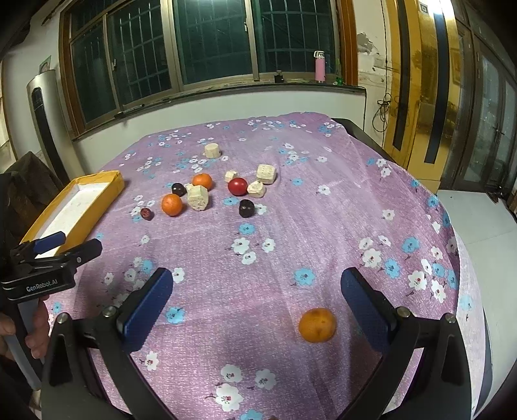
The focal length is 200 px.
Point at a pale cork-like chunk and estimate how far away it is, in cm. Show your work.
Location: (266, 172)
Edges: (265, 184), (267, 164)
Apparent size = √((267 - 265)² + (184 - 164)²) = 20 px
Real size ≈ 3.3 cm
Depth = focal length · real size / apparent size = 200 · 3.3 / 20 = 33.0 cm
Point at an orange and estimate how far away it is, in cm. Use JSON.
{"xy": [316, 327], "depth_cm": 13.2}
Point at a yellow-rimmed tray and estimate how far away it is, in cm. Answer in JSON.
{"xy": [94, 190], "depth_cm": 40.6}
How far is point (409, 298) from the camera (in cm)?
13.3
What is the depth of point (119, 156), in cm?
60.3
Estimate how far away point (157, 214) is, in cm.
30.4
